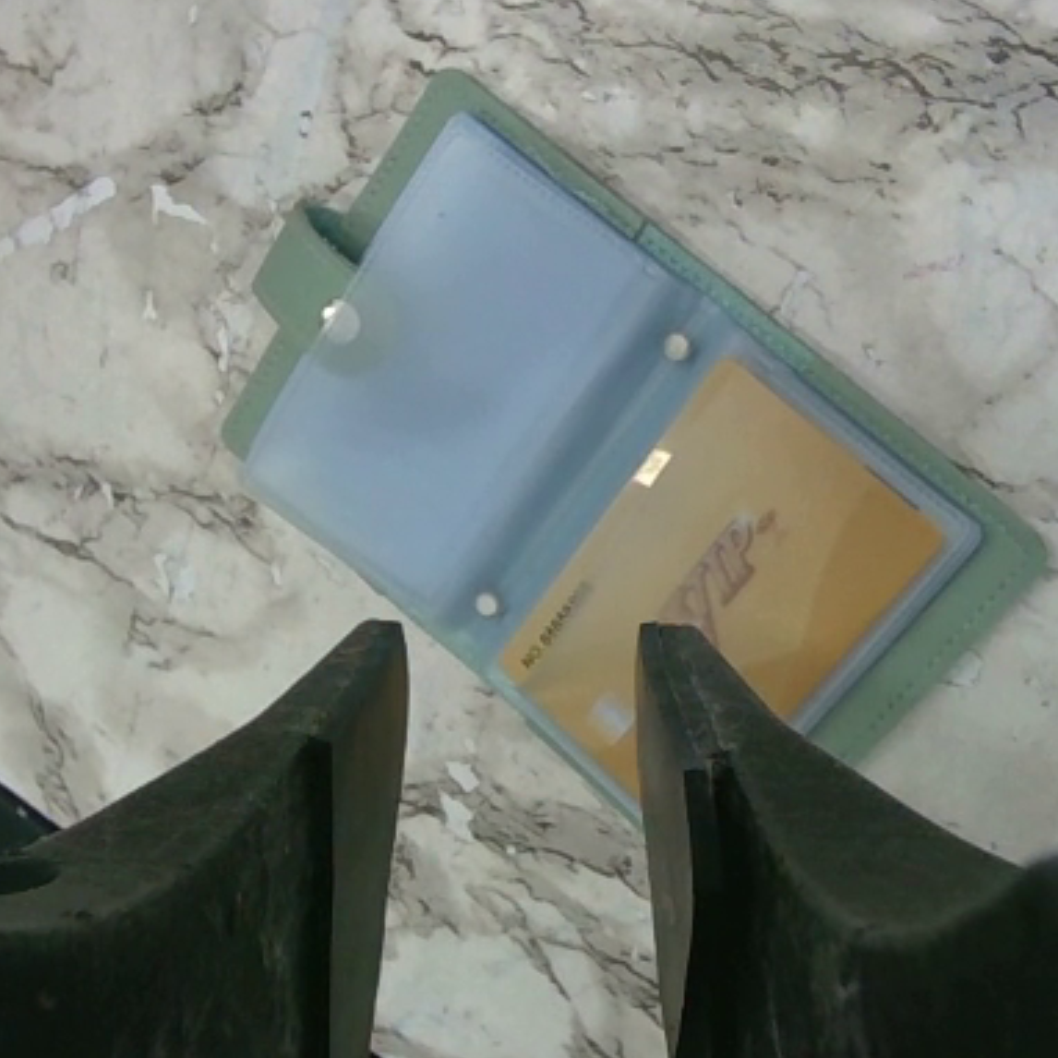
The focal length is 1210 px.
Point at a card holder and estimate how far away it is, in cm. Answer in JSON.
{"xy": [436, 391], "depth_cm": 24.9}
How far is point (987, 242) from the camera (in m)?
0.222
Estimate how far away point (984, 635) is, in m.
0.232
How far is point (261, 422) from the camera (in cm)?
28.1
